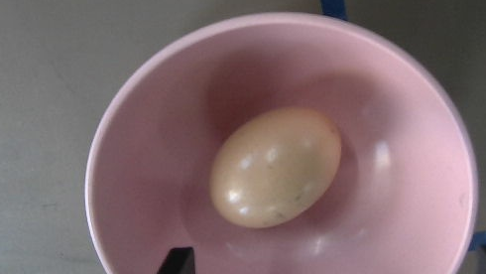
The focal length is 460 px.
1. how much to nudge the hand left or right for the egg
Left by 2.1 centimetres
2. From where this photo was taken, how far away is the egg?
17.8 centimetres
